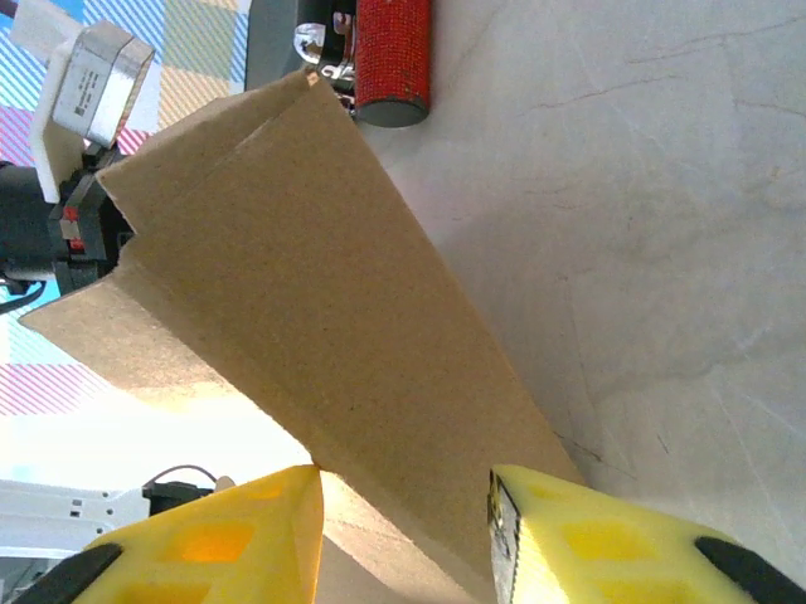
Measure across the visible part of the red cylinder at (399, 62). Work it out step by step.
Physical size ≈ 3.9 cm
Edge pixels: (355, 62), (429, 63)
Size in the image = √((429 - 355)² + (63 - 62)²) = 74 px
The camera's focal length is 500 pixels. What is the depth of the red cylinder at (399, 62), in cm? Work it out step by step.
Depth = focal length × physical size / size in the image = 500 × 3.9 / 74 = 26.4 cm
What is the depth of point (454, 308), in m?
0.126
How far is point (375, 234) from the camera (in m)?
0.109
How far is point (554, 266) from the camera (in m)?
0.172
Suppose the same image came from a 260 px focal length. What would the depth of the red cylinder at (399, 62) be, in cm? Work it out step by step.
Depth = focal length × physical size / size in the image = 260 × 3.9 / 74 = 13.7 cm
